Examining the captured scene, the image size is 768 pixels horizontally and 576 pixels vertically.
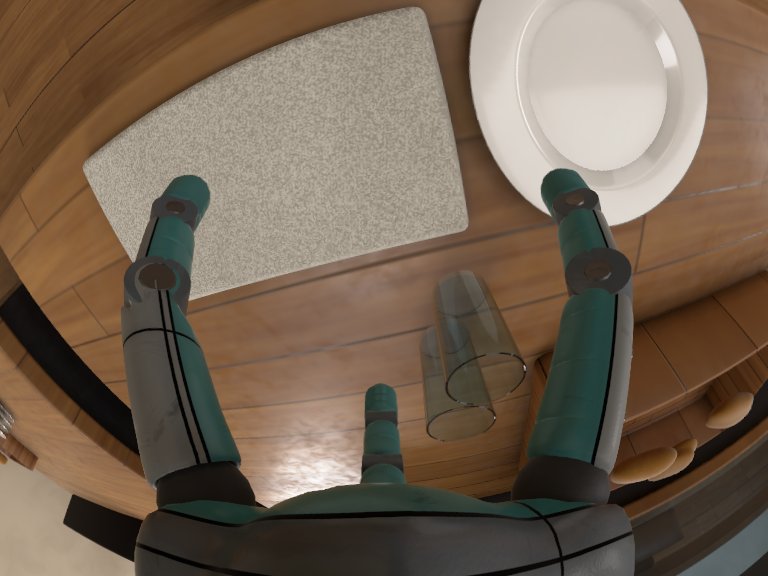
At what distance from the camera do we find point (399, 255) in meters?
0.322

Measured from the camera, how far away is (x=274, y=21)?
0.621 feet

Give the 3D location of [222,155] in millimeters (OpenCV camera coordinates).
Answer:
(-135, -111, 238)

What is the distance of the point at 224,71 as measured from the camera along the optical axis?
0.649ft

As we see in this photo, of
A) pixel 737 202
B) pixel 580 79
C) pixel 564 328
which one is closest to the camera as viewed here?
pixel 564 328

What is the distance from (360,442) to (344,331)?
28.2 centimetres

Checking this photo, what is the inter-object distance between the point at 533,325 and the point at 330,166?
30.5cm

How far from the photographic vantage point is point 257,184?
25.5cm

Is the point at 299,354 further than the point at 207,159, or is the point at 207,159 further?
the point at 299,354

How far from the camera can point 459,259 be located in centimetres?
32.6

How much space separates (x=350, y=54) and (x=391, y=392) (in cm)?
23.1

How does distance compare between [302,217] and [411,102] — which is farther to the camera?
[302,217]

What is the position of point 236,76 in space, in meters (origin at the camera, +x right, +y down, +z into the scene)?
(-0.114, -0.163, 0.200)

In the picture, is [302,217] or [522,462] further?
[522,462]

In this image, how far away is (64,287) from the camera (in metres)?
0.331

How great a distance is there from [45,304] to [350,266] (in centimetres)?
54.8

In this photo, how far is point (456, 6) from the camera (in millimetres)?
186

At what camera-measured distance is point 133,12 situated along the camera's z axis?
2.115 ft

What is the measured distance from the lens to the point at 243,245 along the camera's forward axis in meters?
0.290

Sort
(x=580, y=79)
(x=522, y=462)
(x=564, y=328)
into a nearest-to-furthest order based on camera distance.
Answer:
(x=564, y=328), (x=580, y=79), (x=522, y=462)

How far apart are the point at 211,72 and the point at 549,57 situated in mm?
282

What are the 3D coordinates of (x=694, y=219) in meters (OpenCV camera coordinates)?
(0.409, -0.090, 0.291)

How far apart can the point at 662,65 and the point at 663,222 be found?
0.190 meters
